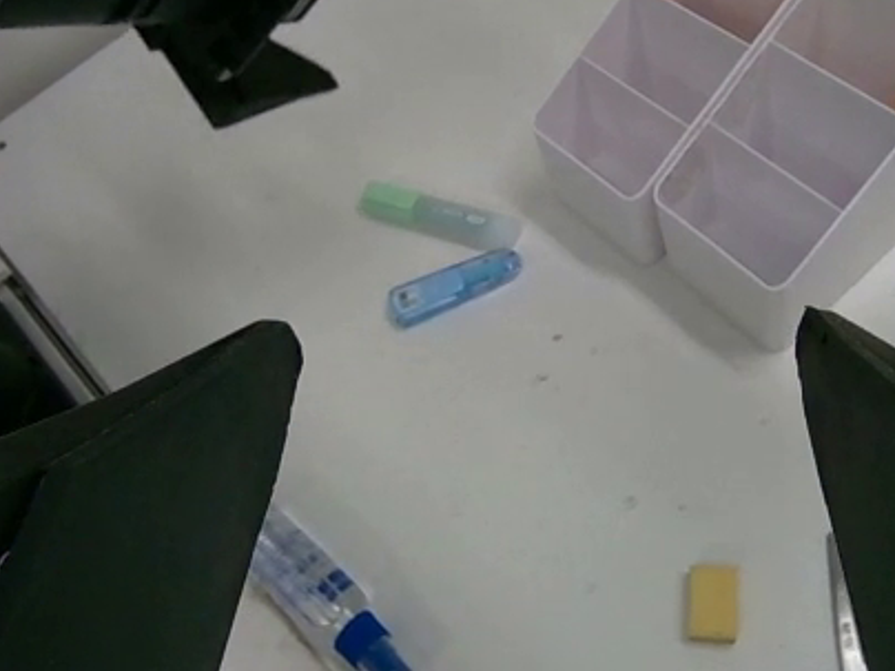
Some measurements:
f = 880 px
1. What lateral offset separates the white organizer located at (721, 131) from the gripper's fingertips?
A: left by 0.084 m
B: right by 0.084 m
B
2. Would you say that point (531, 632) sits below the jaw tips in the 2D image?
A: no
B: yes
B
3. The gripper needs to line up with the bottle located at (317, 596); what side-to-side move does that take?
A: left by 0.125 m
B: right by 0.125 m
A
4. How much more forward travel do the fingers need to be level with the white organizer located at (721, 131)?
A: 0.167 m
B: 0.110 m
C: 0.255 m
C
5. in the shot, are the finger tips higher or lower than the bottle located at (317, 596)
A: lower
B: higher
B
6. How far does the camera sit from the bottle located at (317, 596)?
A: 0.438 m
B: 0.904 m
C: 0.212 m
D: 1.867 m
A
